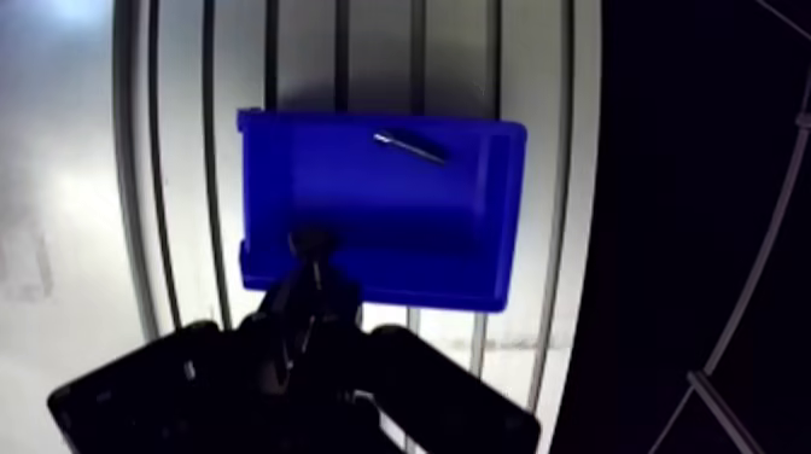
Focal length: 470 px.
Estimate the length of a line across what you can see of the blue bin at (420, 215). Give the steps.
Actual span ≈ 10.0 cm
Opposite edges: (370, 301), (382, 117)
Span in pixels = √((382 − 370)² + (301 − 117)²) = 184 px
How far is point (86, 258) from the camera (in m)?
0.34
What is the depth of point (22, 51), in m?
0.28
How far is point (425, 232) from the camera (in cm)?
31.4
